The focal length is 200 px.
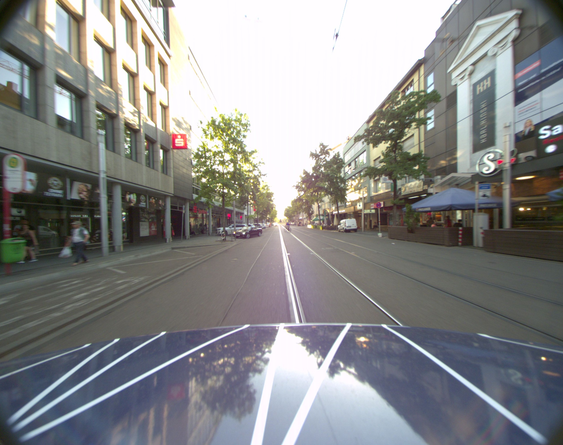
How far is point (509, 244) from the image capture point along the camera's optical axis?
7.73 meters

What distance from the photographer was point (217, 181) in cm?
1570

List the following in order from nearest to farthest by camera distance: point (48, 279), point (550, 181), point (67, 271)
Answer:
1. point (48, 279)
2. point (67, 271)
3. point (550, 181)

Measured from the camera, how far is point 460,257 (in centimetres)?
832

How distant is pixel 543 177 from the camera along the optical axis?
977 cm

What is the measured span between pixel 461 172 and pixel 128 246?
25897 millimetres

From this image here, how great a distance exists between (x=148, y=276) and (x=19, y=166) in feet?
15.9

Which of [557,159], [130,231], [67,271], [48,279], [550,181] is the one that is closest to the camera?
[48,279]

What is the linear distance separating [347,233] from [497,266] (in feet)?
64.1

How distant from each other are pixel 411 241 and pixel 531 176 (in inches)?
242

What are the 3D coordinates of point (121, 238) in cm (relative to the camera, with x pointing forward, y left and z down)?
(1116, 910, 79)

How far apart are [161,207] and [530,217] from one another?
25.3 m

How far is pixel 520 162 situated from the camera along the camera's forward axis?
34.6ft

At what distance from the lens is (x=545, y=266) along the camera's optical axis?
646 cm

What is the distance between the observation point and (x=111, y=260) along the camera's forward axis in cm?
877

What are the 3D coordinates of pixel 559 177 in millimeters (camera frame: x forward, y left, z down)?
(8410, -11768, -2011)

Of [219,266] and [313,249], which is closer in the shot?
[219,266]

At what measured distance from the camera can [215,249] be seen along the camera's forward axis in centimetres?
1359

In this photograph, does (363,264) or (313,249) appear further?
(313,249)

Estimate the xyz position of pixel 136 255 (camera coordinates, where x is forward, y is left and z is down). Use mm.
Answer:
(9985, 7357, 1563)

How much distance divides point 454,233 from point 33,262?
1990 centimetres

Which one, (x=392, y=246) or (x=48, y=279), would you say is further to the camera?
(x=392, y=246)

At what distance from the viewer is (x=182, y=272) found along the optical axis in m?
7.45
